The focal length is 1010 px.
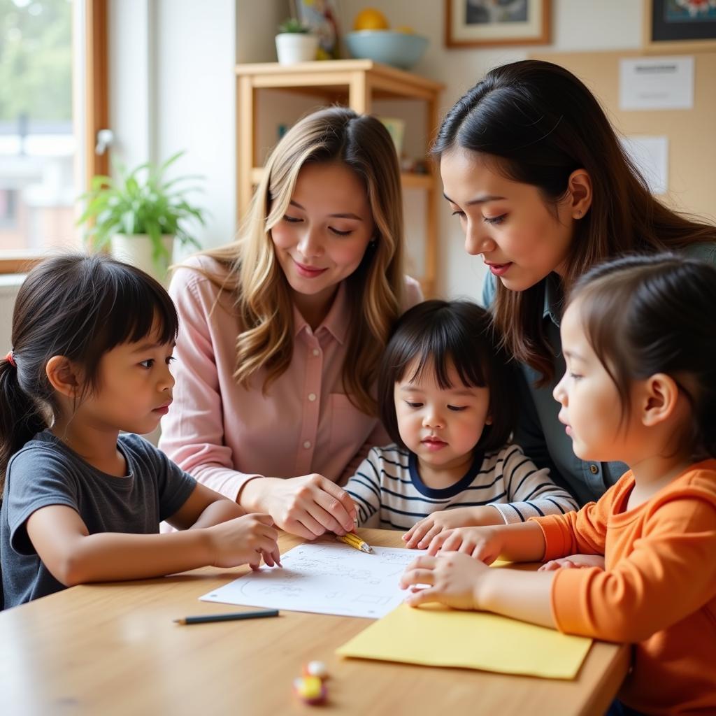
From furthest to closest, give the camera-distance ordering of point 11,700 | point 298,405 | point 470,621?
1. point 298,405
2. point 470,621
3. point 11,700

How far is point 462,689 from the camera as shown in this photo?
893mm

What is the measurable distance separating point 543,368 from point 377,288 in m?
0.39

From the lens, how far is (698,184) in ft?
11.5

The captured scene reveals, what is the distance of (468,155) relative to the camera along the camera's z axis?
1557 mm

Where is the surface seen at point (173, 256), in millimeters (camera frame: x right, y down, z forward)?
(-608, -334, 3318)

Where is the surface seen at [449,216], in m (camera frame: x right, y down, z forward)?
(0.35, -0.53, 3.80)

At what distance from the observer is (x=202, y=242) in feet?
11.1

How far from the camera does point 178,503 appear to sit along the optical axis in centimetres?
155

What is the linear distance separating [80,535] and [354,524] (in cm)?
41

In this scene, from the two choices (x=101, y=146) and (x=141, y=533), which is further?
(x=101, y=146)

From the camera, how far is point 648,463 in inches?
45.3

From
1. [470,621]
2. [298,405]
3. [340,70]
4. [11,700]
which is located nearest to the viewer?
[11,700]

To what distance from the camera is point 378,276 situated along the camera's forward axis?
1975mm

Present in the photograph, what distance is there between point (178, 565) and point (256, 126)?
237 centimetres

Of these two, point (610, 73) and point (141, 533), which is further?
point (610, 73)

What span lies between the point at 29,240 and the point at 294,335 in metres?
1.62

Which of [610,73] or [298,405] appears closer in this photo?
[298,405]

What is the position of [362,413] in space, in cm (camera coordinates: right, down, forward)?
(1, 11, 198)

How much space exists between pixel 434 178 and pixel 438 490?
2.19m

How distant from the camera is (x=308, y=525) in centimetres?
144

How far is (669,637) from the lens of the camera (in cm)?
107

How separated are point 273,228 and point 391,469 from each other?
491mm
